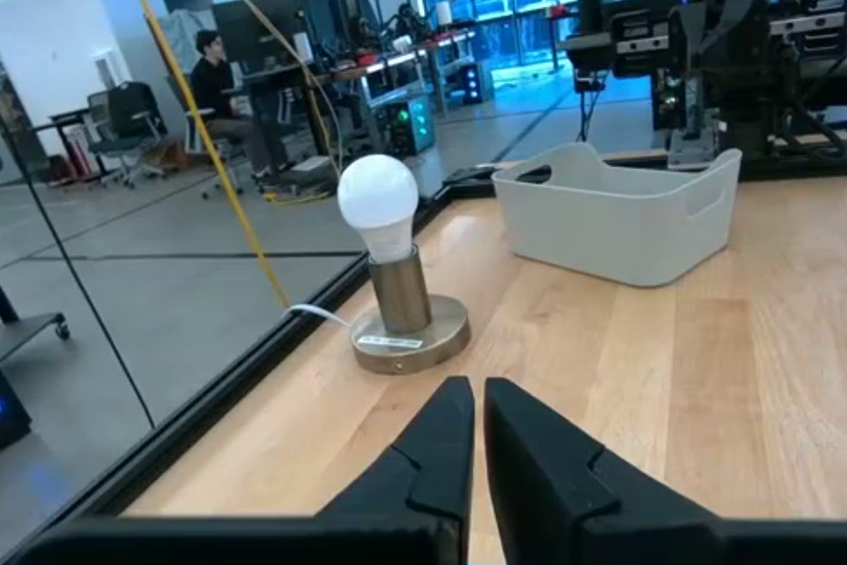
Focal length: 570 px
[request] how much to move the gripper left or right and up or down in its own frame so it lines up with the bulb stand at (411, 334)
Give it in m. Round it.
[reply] left: 0.02, down: 0.12
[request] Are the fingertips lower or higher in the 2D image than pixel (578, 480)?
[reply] Higher.
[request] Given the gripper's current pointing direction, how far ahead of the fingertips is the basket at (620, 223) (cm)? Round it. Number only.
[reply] 36
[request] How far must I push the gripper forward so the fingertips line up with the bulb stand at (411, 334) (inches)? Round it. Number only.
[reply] 12
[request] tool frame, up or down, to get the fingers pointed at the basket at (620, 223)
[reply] down
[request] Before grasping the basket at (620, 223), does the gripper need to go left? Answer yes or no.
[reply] No.
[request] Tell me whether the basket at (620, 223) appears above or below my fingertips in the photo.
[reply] Above.
